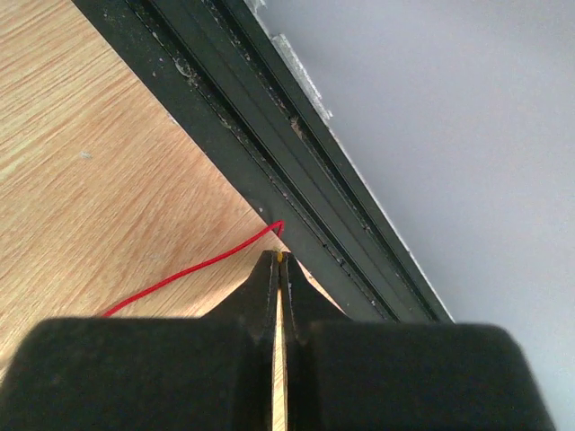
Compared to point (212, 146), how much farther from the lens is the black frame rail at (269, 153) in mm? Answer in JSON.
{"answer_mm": 29}
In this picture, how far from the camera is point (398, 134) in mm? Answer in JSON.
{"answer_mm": 175}
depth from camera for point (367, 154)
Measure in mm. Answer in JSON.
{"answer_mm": 211}
